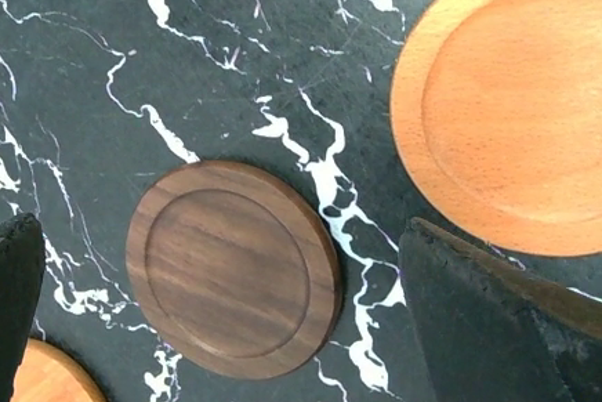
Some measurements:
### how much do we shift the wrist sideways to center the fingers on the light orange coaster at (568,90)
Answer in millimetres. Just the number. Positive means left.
-98

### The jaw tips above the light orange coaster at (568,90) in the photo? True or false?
false

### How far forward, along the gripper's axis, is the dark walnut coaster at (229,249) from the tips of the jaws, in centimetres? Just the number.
3.5

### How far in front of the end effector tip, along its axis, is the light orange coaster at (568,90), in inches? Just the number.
1.5

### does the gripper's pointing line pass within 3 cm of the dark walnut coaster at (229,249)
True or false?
false

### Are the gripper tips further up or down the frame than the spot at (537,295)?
up

